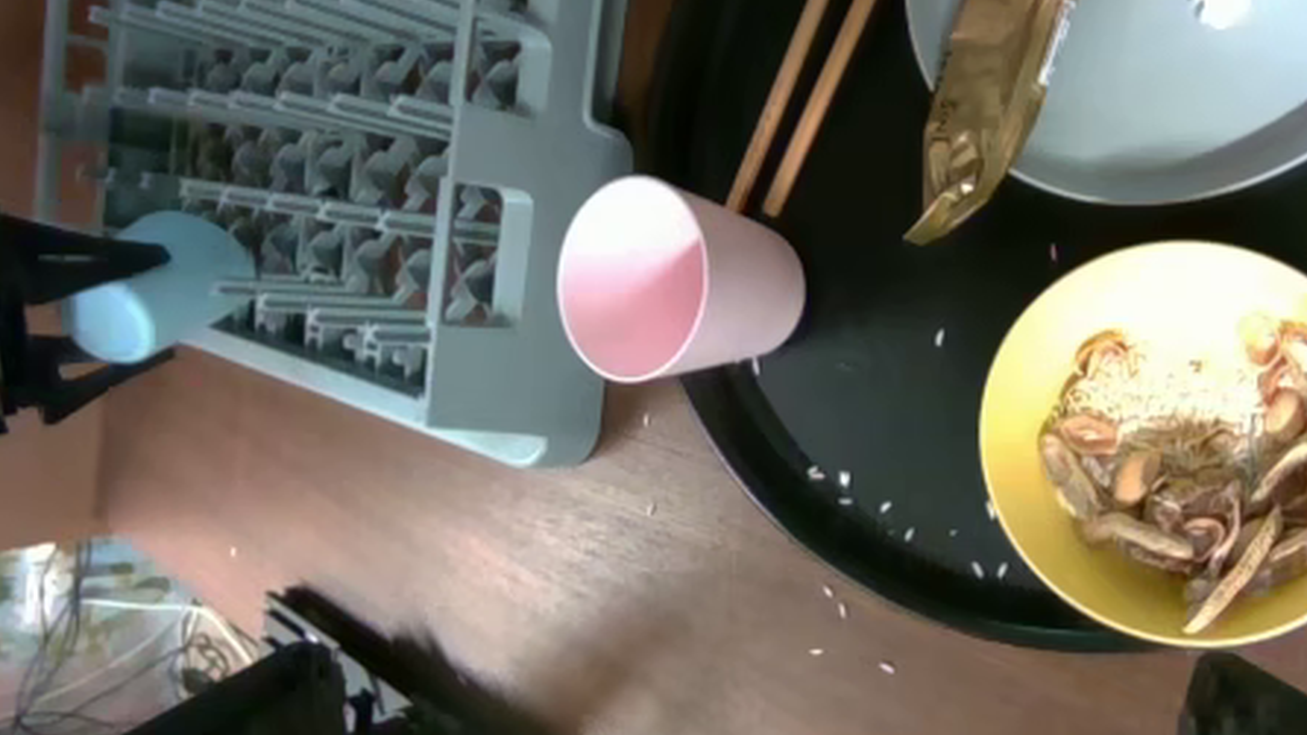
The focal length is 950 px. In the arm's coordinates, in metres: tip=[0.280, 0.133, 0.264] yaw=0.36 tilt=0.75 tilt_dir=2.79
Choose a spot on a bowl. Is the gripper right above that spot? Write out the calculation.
Bowl: at (1170, 291)
Spot straight below the gripper: (1210, 482)
Gap right in the picture ≈ -0.013 m
Gap up in the picture ≈ 0.060 m
Picture right, in the arm's axes = (cos(yaw), sin(yaw)) = (cos(0.36), sin(0.36)) = (0.936, 0.352)
Picture up, in the arm's axes = (-sin(yaw), cos(yaw)) = (-0.352, 0.936)
Move = gap right × picture right + gap up × picture up = -0.013 × (0.936, 0.352) + 0.060 × (-0.352, 0.936) = (-0.033, 0.052) m
New position = tip + move = (0.280, 0.133) + (-0.033, 0.052) = (0.247, 0.185) m
Length of the move = √((-0.033)² + 0.052²) = 0.062 m
Lined up (within 0.02 m)? 0.062 ≥ 0.02, so no
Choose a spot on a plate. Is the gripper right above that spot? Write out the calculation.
Plate: at (1191, 106)
Spot straight below the gripper: (1210, 482)
Gap right in the picture ≈ -0.008 m
Gap up in the picture ≈ 0.124 m
Picture right, in the arm's axes = (cos(yaw), sin(yaw)) = (cos(0.36), sin(0.36)) = (0.936, 0.352)
Picture up, in the arm's axes = (-sin(yaw), cos(yaw)) = (-0.352, 0.936)
Move = gap right × picture right + gap up × picture up = -0.008 × (0.936, 0.352) + 0.124 × (-0.352, 0.936) = (-0.051, 0.113) m
New position = tip + move = (0.280, 0.133) + (-0.051, 0.113) = (0.229, 0.246) m
Length of the move = √((-0.051)² + 0.113²) = 0.124 m
Lined up (within 0.02 m)? 0.124 ≥ 0.02, so no
